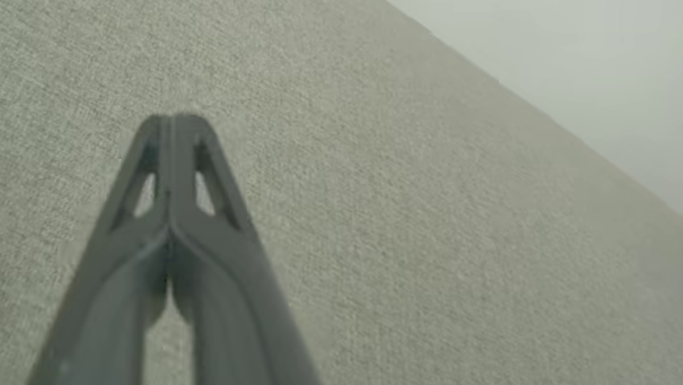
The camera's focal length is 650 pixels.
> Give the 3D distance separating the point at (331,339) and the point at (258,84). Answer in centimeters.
9.8 cm
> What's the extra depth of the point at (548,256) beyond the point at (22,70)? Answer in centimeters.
17.8 cm
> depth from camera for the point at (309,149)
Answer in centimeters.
25.5 cm
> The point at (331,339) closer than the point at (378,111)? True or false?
True
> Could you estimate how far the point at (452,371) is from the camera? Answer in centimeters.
25.1 cm
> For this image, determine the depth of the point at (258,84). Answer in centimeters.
25.3 cm
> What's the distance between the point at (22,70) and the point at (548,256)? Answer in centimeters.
26.6 cm
